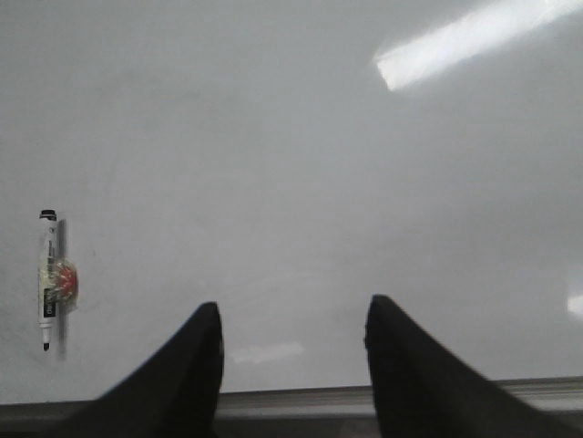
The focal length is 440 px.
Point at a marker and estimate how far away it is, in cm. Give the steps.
Pixel: (47, 303)
Edges: (46, 349), (48, 210)
Size in pixels = √((48 − 46)² + (349 − 210)²) = 139 px
Real size ≈ 14.4 cm
Distance = focal length × real size / size in pixels = 440 × 14.4 / 139 = 45.6 cm
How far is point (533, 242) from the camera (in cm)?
26.9
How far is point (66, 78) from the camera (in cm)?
50.6
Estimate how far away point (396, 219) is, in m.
0.309
